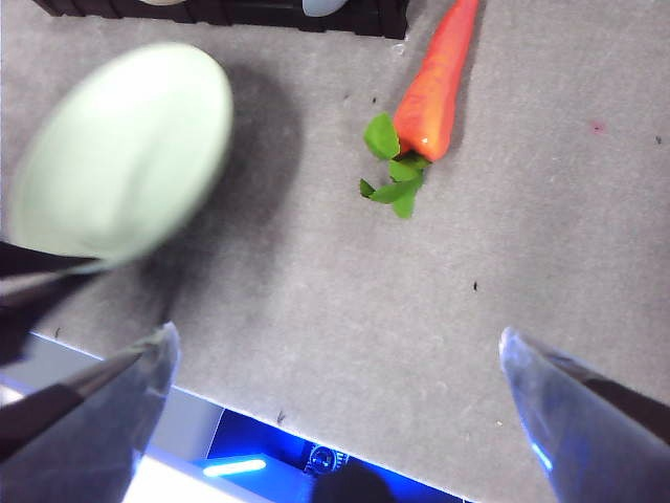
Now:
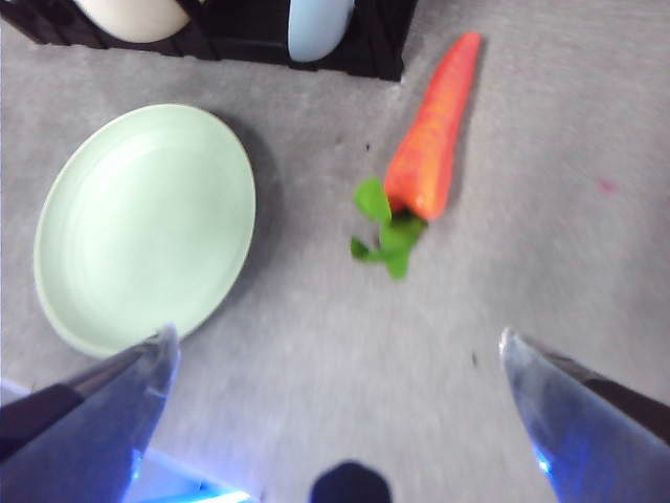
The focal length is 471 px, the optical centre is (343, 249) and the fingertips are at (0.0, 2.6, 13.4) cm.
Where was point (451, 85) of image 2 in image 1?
[453, 38]
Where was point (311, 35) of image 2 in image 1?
out of view
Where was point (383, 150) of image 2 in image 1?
[389, 102]
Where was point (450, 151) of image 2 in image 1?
[452, 98]
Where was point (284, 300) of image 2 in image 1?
[297, 242]
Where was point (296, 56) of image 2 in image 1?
[309, 11]
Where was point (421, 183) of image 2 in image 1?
[425, 126]
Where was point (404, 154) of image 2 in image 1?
[409, 99]
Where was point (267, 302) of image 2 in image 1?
[281, 245]
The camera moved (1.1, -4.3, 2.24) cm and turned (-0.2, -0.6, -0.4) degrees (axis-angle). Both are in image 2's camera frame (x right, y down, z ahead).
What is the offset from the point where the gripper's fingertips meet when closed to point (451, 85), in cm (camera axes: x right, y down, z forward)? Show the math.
Match in image 1: (453, 38)
Lens distortion: small
Corrected for the turn = (453, 38) rotated by (0.2, 0.6, 0.4) degrees = (460, 36)
Shift in y = 36 - 85 = -49 px
Pixels from centre = 36 - 249 = -213 px
Depth = (focal length * move down - pixels from centre * move ahead) / shift = (471 * (-4.3) - (-213) * 2.24) / (-49) = (-2025.3 - (-477.12)) / (-49) = -1548.18 / (-49) = 31.6 cm
Right of the camera = (x - centre x) * depth / focal length = (451 - 343) * 31.6 / 471 = 7.2 cm
Down from the camera = (y - centre y) * depth / focal length = (85 - 249) * 31.6 / 471 = -11.0 cm
From the fingertips = (right, down, depth) - fingertips = (7.2, -11.0, 31.6) - (0.0, 2.6, 13.4) = (7.2, -13.6, 18.2) cm
Between the fingers? no
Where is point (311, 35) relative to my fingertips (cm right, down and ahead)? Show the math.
Match in image 1: out of view, so can't triangulate
Depth ≈ 27.4 cm
Right of the camera = (x - centre x) * depth / focal length = (311 - 343) * 27.4 / 471 = -1.9 cm
Down from the camera = (y - centre y) * depth / focal length = (35 - 249) * 27.4 / 471 = -12.4 cm
From the fingertips = (right, down, depth) - fingertips = (-1.9, -12.4, 27.4) - (0.0, 2.6, 13.4) = (-1.9, -15.0, 14.0) cm
Between the fingers? no
